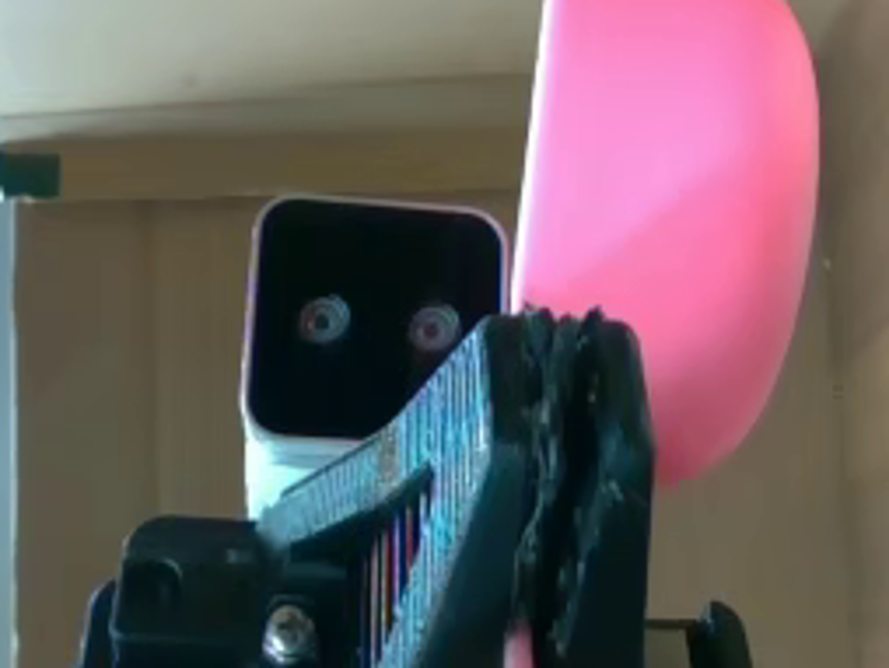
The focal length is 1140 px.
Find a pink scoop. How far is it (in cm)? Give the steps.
Pixel: (677, 103)
Edge pixels: (523, 192), (811, 224)
Size in pixels = √((811 − 523)² + (224 − 192)²) = 290 px
Actual size ≈ 3.2 cm
Distance from the camera = focal length × actual size ÷ size in pixels = 1140 × 3.2 ÷ 290 = 12.6 cm
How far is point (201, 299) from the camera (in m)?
1.038
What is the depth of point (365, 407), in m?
0.182
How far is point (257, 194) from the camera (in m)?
1.046
